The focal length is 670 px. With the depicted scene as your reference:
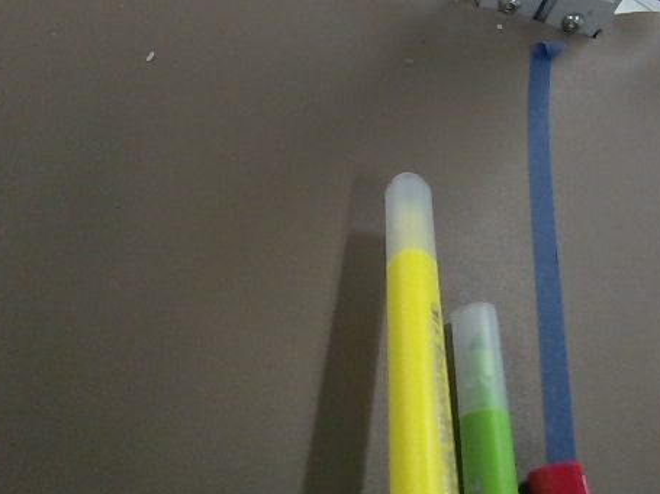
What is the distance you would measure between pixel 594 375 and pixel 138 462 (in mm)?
148

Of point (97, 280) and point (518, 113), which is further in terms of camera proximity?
point (518, 113)

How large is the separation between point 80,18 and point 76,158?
70mm

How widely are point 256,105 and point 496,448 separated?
0.153m

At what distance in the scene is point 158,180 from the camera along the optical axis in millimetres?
235

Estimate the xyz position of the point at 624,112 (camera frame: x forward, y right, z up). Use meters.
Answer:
(0.303, 0.137, 0.063)

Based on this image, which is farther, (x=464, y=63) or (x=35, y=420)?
(x=464, y=63)

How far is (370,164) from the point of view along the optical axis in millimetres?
257

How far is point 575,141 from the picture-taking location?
0.287 metres

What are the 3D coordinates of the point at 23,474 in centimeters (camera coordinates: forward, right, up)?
(18.0, -7.8, -5.8)

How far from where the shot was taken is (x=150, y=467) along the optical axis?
186mm

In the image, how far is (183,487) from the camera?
0.185 metres

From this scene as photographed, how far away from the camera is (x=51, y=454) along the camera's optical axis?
184mm

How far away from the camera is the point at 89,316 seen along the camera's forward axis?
0.674 ft

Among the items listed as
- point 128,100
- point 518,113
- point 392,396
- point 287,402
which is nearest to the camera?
point 392,396

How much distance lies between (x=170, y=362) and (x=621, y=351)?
0.153 m

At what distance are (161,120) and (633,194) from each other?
193mm

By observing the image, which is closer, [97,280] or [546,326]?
[97,280]

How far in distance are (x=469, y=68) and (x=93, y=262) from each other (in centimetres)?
18.0

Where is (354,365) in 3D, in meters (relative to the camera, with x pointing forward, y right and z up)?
(0.213, 0.008, -0.037)

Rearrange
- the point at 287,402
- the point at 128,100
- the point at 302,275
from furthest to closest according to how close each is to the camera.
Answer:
the point at 128,100
the point at 302,275
the point at 287,402

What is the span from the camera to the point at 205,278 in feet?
0.718

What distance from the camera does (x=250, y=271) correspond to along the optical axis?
0.732 ft
